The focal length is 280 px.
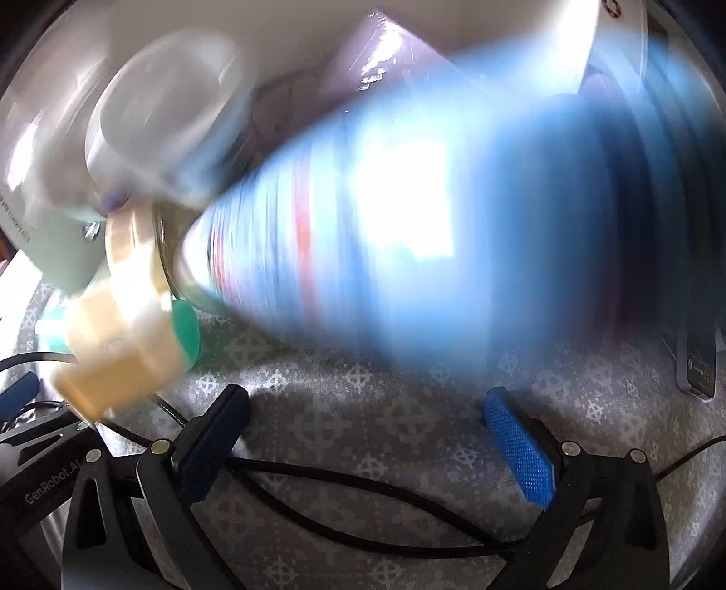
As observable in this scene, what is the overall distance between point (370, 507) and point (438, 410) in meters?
0.050

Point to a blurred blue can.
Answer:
[409,218]

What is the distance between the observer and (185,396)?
0.110 metres

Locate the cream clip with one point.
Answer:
(123,327)

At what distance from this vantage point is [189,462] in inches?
2.50

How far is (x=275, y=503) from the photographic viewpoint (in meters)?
0.084

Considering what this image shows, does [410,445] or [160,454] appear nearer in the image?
[160,454]

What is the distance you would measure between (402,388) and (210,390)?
90mm

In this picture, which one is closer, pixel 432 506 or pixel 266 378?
pixel 432 506

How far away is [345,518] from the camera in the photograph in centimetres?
8.2

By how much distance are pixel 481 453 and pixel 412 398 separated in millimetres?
40

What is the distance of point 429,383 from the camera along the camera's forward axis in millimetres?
121

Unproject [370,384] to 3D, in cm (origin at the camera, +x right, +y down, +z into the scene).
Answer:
(0.3, 3.5, 12.0)

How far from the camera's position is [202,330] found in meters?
0.134

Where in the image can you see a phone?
(694, 363)

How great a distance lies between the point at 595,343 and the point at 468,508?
129 mm

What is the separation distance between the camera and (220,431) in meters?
0.085

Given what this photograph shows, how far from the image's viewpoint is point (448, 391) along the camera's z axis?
0.118m

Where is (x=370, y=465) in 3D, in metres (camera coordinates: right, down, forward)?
(0.003, 0.063, 0.097)
